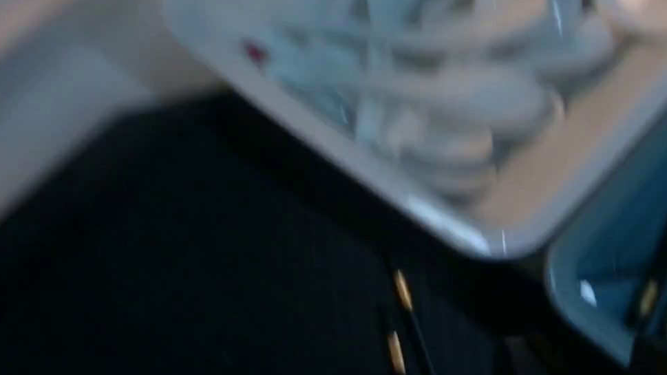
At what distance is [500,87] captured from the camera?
33.9 centimetres

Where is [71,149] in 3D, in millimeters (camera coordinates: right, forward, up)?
(-146, 356, 21)

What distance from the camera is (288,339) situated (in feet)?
1.125

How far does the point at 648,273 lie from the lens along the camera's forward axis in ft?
1.168

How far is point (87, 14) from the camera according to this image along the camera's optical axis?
0.367 m

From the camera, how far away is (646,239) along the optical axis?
1.178 feet

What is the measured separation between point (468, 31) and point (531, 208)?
10.6 cm

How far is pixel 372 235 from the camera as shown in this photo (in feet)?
1.169

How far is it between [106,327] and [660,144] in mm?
299

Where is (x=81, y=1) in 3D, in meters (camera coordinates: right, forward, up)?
(-0.145, 0.372, 0.107)

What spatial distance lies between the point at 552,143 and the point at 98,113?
0.250 m

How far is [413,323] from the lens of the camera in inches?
13.71

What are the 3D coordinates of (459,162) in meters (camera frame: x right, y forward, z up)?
(0.066, 0.326, 0.013)

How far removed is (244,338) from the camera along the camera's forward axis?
13.44 inches

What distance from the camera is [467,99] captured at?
1.108 feet

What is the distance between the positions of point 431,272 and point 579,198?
0.098m

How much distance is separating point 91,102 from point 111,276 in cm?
10.0

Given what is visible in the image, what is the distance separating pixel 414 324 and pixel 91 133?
0.695 ft
